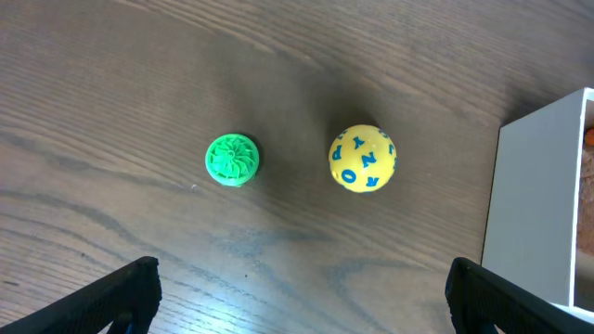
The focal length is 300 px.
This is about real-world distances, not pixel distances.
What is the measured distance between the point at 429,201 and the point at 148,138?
0.309 metres

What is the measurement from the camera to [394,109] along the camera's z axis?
350 millimetres

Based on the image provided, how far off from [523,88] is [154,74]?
17.44 inches

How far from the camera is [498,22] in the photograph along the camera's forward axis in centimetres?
39.2

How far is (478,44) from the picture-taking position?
381 mm

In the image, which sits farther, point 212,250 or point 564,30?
point 564,30

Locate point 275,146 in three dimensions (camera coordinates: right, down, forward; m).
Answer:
(-0.026, -0.023, 0.327)

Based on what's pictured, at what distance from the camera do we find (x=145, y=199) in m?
0.302

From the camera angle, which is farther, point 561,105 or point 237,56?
point 237,56

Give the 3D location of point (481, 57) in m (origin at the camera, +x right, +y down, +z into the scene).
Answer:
(0.230, -0.139, 0.377)

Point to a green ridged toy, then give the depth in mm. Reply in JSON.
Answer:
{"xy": [231, 160], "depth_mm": 290}

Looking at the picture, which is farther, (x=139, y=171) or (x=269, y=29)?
(x=269, y=29)

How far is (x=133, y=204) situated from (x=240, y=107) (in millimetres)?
149

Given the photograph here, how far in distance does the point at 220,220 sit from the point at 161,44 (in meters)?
0.213

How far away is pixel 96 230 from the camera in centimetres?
29.1

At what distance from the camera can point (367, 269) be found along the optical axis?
1.004 ft

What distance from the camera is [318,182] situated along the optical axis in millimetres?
322

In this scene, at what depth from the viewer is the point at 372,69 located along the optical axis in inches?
14.15
